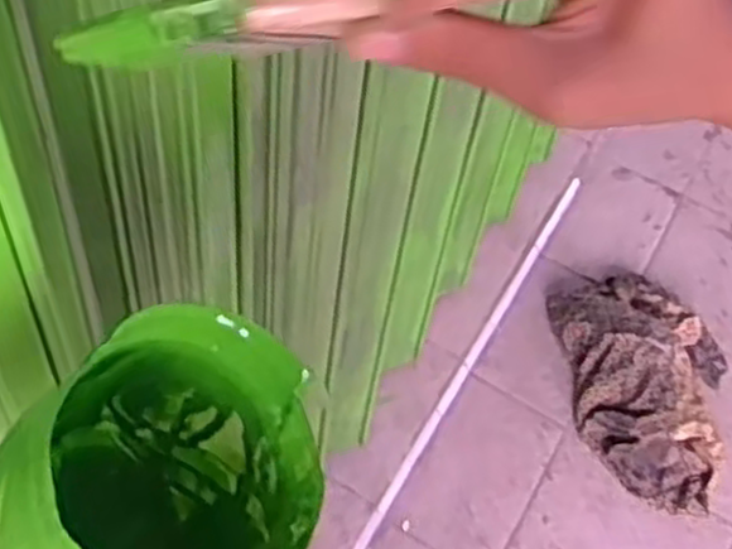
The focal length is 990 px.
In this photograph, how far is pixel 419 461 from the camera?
60.88 inches

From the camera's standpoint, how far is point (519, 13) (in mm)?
250

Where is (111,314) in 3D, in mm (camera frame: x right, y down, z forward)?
(-163, 25, 632)

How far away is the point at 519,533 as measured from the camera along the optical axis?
59.31 inches

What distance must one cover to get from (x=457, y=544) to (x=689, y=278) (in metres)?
0.670

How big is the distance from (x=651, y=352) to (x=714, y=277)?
0.274 metres

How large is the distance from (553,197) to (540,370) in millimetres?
325

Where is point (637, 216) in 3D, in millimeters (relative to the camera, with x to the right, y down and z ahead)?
(493, -108, 1805)

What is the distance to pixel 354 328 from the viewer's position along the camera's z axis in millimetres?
1176

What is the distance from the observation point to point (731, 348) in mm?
1692

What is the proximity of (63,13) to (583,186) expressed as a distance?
1477 mm

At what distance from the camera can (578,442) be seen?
1.588 metres

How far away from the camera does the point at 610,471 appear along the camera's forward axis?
1558mm

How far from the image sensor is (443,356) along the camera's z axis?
162.2 centimetres

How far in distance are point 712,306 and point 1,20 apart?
157.9cm

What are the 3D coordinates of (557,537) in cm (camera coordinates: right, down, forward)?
(27.9, 38.0, 150.7)

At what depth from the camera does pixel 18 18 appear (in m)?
0.432
